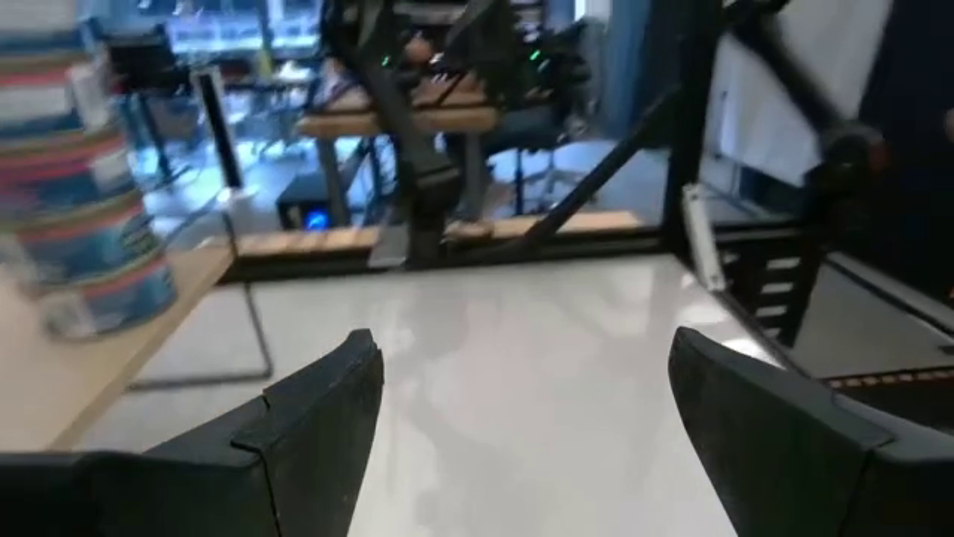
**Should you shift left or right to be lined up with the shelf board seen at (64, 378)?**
Left, that's it.

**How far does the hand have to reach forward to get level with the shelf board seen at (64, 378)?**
The shelf board seen at (64, 378): 0.14 m.

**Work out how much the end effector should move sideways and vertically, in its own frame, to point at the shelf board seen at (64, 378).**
It's 0.25 m left and 0.10 m down in the gripper's frame.

